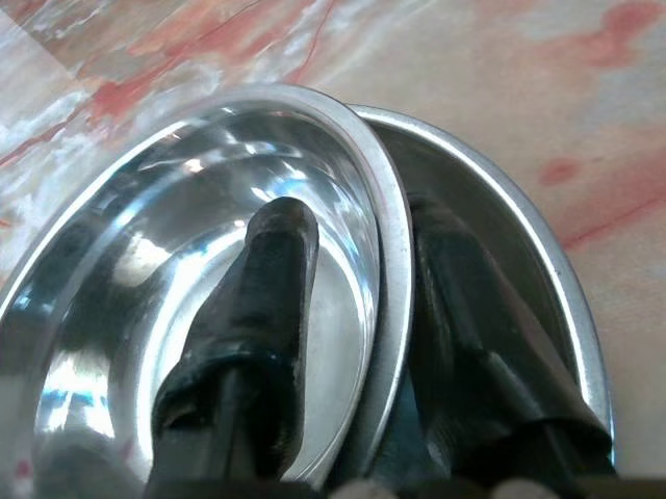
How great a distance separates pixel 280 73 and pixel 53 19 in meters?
0.35

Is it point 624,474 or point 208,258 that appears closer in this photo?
point 624,474

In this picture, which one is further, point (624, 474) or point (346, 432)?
point (624, 474)

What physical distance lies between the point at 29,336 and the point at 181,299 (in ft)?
0.16

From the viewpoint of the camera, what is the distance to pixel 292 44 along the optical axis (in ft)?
0.81

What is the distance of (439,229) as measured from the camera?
0.250 ft

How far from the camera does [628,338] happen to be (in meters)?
0.11

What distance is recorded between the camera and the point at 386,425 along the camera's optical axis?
0.06 m

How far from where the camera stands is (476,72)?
181 mm

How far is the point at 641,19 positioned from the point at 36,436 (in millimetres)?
259

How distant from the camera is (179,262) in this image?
6.44 inches

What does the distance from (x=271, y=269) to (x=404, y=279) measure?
0.071ft

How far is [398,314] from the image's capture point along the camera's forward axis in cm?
6.6

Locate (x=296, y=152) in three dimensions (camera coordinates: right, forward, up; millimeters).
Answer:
(-10, 125, 27)

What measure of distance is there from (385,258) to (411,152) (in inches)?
3.08

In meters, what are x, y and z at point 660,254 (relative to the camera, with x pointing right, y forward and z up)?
(0.092, 0.117, -0.003)

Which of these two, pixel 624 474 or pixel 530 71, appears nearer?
pixel 624 474

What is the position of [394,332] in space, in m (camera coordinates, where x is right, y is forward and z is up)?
(0.010, 0.065, -0.014)

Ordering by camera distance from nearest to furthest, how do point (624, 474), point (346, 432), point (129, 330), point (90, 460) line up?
point (346, 432)
point (624, 474)
point (90, 460)
point (129, 330)

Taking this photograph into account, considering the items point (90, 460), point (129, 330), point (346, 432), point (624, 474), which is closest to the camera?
point (346, 432)

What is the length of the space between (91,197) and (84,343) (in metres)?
0.05

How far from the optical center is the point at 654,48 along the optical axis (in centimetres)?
15.4

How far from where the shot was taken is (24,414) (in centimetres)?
13.3
